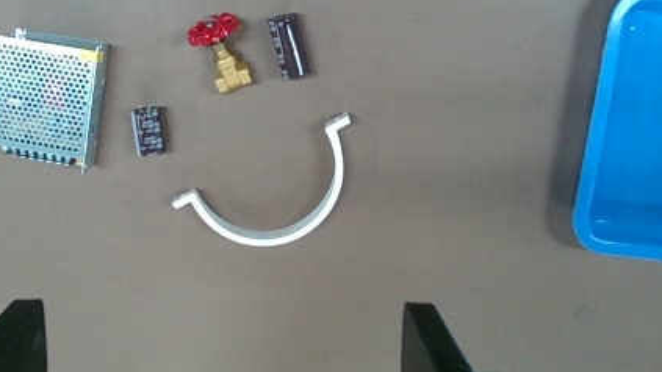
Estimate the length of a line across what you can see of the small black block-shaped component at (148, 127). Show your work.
Real size ≈ 4.8 cm
Endpoints: (147, 106), (151, 154)
Size in pixels = √((151 - 147)² + (154 - 106)²) = 48 px
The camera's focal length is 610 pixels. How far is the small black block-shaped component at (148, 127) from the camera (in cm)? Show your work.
Distance from the camera = focal length × real size / size in pixels = 610 × 4.8 / 48 = 61.0 cm
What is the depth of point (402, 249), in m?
0.636
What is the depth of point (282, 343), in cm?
65.9
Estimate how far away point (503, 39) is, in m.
0.598
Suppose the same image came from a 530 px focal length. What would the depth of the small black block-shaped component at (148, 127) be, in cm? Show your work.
Distance from the camera = focal length × real size / size in pixels = 530 × 4.8 / 48 = 53.0 cm
